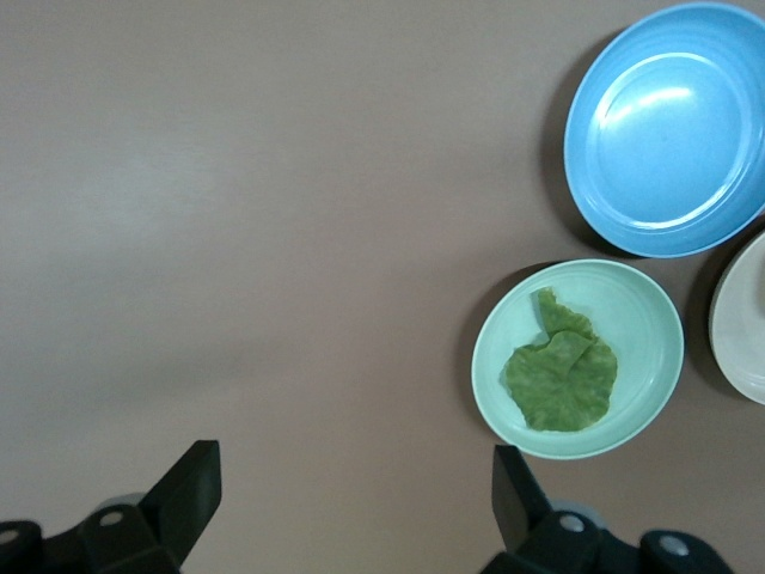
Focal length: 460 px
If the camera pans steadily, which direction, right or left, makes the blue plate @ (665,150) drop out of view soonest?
Left.

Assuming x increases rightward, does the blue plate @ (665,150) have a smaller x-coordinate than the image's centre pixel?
No.

